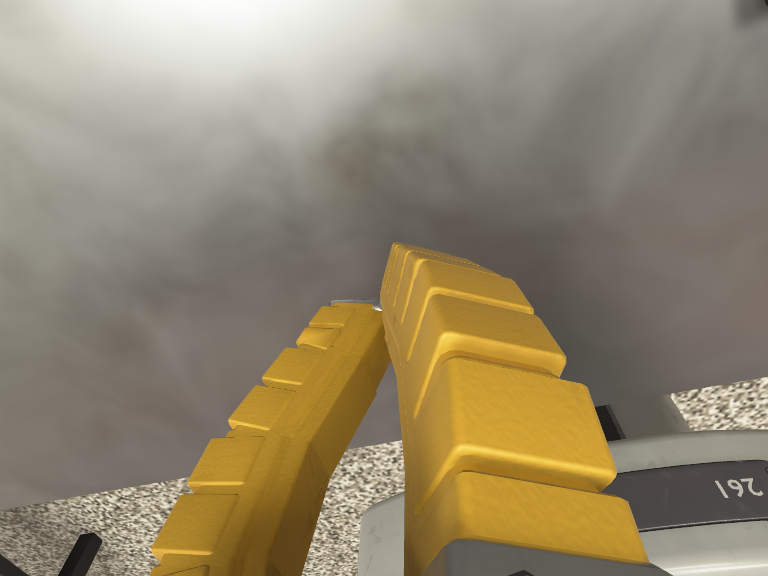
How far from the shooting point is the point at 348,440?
0.11 metres

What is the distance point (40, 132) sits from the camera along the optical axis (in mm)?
156

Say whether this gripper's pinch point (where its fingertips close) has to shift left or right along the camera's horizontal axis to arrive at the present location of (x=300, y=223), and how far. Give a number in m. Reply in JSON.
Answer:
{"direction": "left", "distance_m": 0.035}

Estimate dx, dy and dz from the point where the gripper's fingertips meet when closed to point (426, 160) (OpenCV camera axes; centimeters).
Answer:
(0.9, -4.9, 1.8)

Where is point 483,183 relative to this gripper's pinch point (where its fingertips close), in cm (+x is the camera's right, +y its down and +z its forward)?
(2.9, -4.3, 2.2)

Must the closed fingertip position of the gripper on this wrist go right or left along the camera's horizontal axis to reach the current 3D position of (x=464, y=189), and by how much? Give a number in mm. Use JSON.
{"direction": "right", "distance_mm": 22}

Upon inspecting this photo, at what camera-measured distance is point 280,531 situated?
0.09m

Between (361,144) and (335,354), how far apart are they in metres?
0.07

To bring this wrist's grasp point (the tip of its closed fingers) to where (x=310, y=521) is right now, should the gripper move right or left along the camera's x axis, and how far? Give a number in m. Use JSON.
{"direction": "left", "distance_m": 0.020}

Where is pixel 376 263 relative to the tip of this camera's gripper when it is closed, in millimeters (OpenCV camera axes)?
(-8, -17, 40)

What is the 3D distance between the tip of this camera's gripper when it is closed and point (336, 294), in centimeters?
5.3

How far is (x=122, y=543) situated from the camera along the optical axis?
1.88 m

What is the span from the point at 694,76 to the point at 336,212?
118mm

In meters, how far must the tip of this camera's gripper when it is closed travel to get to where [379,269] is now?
0.04

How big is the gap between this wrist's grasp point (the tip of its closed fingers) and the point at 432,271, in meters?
0.07

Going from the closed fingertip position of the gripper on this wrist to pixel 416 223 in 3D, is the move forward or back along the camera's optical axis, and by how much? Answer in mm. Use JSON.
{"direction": "forward", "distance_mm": 30}

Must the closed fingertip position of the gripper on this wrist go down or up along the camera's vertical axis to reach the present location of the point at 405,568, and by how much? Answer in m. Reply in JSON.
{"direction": "down", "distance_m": 0.026}

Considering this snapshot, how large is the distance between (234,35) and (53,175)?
0.08m

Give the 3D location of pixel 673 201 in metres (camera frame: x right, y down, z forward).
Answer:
(0.099, -0.030, 0.165)

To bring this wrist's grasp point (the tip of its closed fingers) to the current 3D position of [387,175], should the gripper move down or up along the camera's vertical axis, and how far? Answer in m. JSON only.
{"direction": "up", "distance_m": 0.045}
